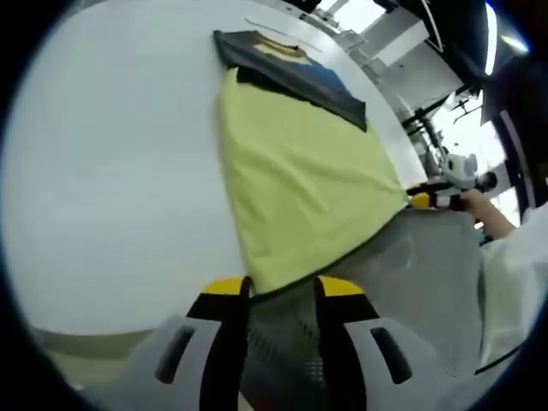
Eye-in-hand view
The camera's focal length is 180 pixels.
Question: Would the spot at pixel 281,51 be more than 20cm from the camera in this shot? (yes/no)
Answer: yes

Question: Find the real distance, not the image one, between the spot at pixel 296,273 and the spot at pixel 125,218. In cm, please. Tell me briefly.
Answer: They're about 13.8cm apart.

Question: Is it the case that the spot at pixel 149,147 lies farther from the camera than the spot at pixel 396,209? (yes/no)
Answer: no

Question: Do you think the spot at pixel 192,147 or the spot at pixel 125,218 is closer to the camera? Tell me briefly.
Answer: That would be the spot at pixel 125,218.

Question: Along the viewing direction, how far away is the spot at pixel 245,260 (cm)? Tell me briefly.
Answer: I'd say 12.5cm.

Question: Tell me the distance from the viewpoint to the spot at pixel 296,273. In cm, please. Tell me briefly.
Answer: It's 14.1cm away.

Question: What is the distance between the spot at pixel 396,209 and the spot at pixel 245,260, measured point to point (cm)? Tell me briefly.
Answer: Approximately 29.0cm.

